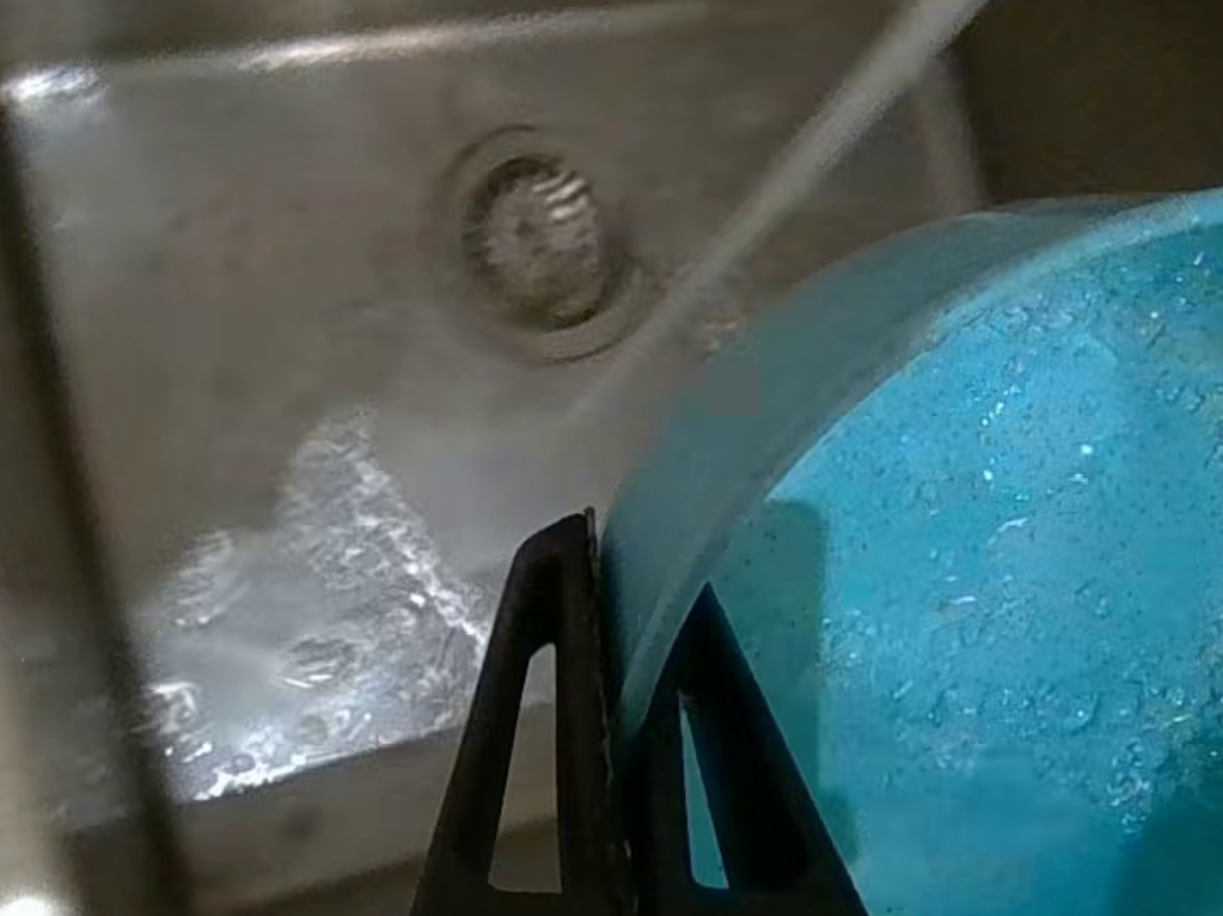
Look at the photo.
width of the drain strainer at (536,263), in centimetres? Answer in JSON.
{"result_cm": 11.2}
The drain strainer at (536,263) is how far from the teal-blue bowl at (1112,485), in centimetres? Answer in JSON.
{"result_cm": 41.8}
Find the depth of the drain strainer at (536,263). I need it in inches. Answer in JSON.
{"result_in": 20.8}
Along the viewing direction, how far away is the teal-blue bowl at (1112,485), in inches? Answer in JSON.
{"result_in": 5.6}
